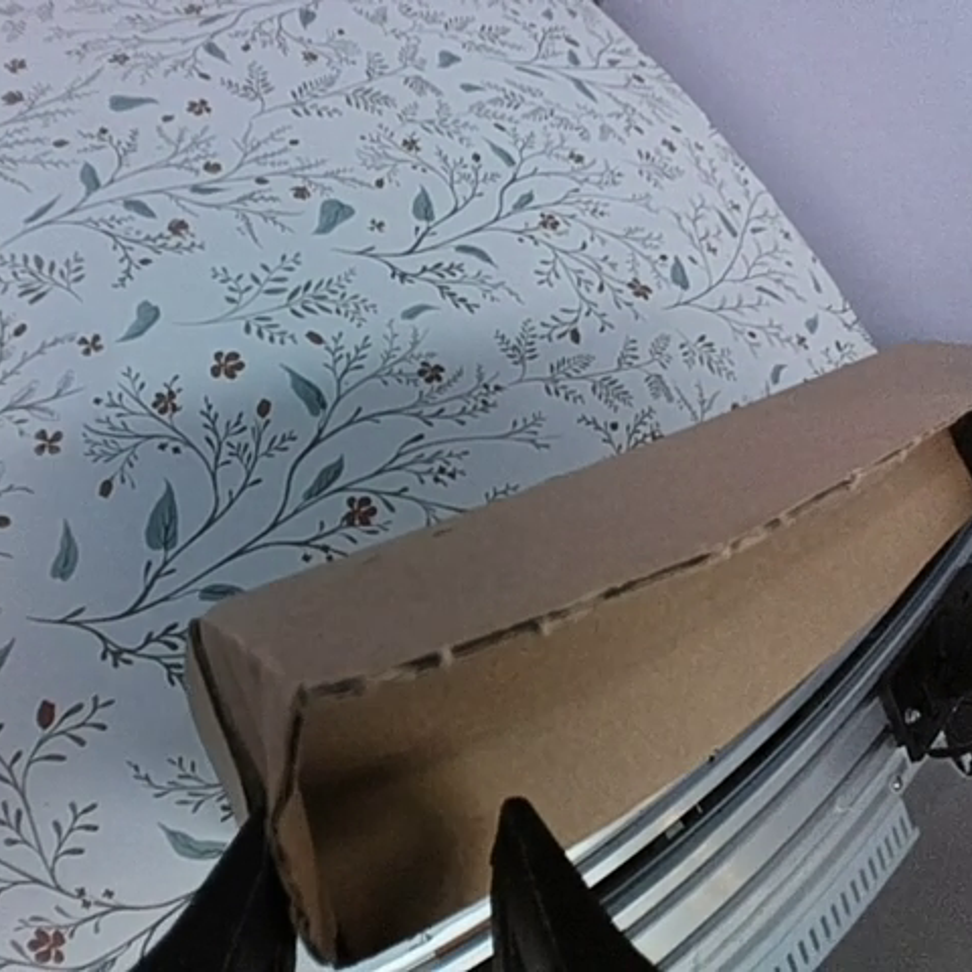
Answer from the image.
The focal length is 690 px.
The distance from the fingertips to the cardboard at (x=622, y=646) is 6 cm.
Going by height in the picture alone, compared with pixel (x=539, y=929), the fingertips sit higher.
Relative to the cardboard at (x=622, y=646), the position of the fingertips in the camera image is lower.
